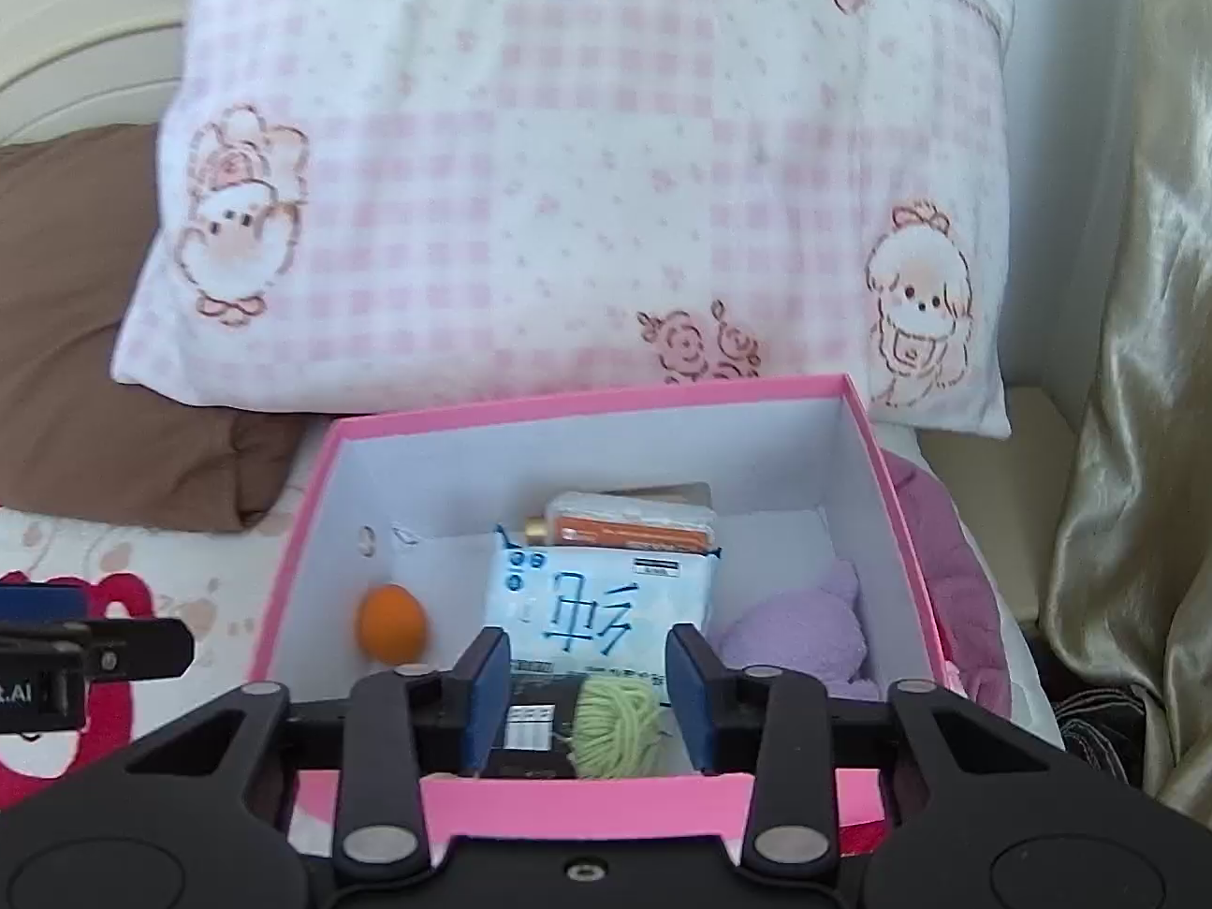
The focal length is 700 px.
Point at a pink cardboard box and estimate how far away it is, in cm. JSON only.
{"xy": [593, 809], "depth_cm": 23.8}
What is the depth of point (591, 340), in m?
0.449
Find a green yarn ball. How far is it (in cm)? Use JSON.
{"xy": [617, 725], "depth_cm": 27.1}
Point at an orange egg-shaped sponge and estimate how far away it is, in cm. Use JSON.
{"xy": [392, 623], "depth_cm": 37.5}
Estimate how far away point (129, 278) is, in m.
0.444
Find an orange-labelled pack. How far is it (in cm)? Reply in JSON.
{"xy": [631, 528], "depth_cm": 35.6}
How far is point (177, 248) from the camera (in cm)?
39.8
